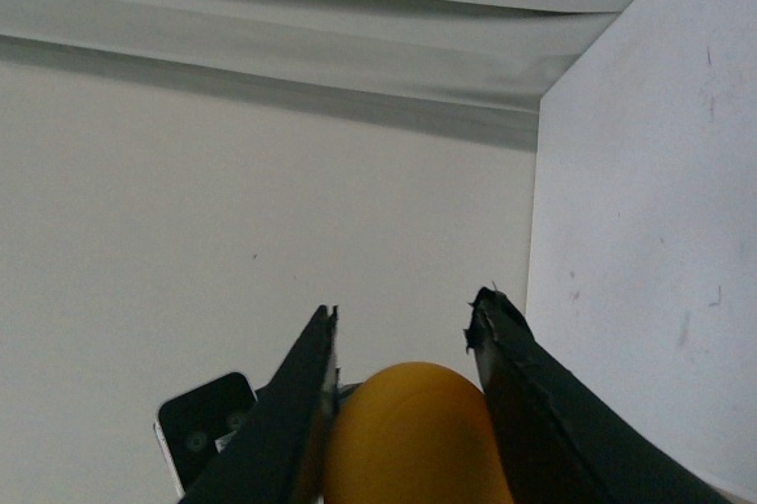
(1) The yellow cap: how do the jaws need to move on all three axes to get there in cm? Roughly is fine.
Solution: Right by 0 cm, down by 0 cm and back by 2 cm.
